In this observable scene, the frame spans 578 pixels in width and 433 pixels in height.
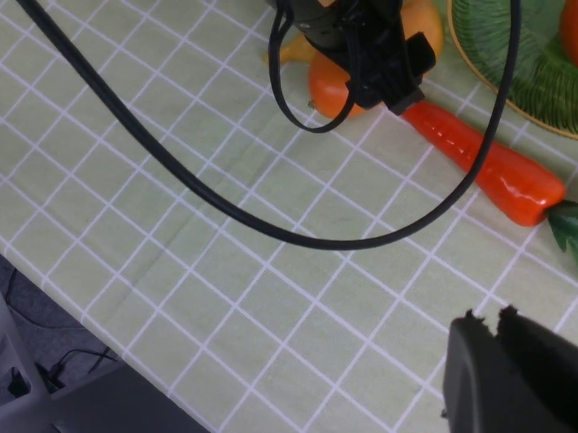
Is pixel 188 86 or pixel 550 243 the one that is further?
pixel 188 86

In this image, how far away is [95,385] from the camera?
719 millimetres

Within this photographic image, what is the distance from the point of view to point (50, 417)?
2.055ft

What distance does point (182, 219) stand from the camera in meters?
0.451

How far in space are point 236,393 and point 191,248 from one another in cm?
12.0

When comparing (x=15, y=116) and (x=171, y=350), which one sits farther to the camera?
(x=15, y=116)

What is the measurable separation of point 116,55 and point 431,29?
28.4 cm

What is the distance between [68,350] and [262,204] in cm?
102.3

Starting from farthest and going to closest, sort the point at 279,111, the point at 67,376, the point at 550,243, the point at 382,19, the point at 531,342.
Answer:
the point at 67,376, the point at 279,111, the point at 550,243, the point at 382,19, the point at 531,342

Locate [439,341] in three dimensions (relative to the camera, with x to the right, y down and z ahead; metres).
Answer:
(0.108, 0.089, 0.392)

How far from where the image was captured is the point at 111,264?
45.0 centimetres

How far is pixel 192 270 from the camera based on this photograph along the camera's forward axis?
0.437 m

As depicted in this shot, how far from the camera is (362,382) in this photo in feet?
1.287

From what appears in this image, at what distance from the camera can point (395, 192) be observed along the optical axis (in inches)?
16.93

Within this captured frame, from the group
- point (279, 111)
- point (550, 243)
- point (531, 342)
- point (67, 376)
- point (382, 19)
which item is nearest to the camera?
point (531, 342)

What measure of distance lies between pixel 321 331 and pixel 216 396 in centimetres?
9.3

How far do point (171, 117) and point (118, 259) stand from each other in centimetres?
13.3

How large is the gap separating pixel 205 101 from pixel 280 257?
0.519ft

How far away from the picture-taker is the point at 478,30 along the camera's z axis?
0.447m

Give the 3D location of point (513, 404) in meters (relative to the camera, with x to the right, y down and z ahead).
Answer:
(0.034, 0.028, 0.083)

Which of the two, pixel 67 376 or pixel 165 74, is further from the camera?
pixel 67 376

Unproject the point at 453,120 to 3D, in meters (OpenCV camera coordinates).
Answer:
(0.123, -0.072, 0.416)

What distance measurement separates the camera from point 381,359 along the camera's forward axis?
1.296 feet
